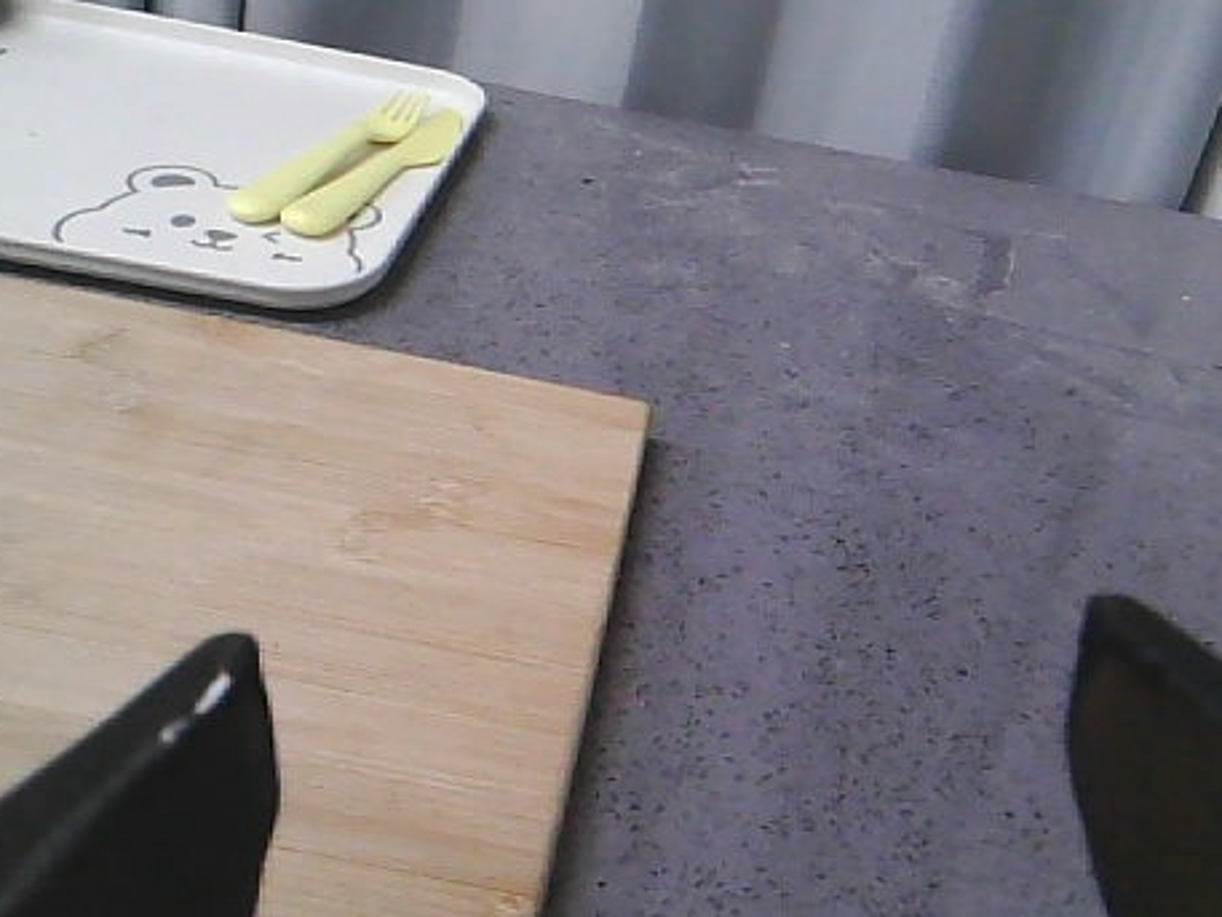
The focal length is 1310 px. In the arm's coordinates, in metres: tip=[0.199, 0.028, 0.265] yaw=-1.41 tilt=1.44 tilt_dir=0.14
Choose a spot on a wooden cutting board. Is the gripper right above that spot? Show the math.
Wooden cutting board: pixel (68, 485)
Where the gripper would land: below the picture
Error right in the picture ≈ -0.147 m
Error up in the picture ≈ 0.211 m
Picture right, in the arm's axes = (cos(yaw), sin(yaw)) = (cos(-1.41), sin(-1.41)) = (0.160, -0.987)
Picture up, in the arm's axes = (-sin(yaw), cos(yaw)) = (0.987, 0.160)
Move = error right · picture right + error up · picture up = -0.147 · (0.160, -0.987) + 0.211 · (0.987, 0.160) = (0.185, 0.179) m
New position = tip + move = (0.199, 0.028) + (0.185, 0.179) = (0.384, 0.207) m
Distance to move = √(0.185² + 0.179²) = 0.257 m
Lined up (within 0.02 m)? 0.257 ≥ 0.02, so no
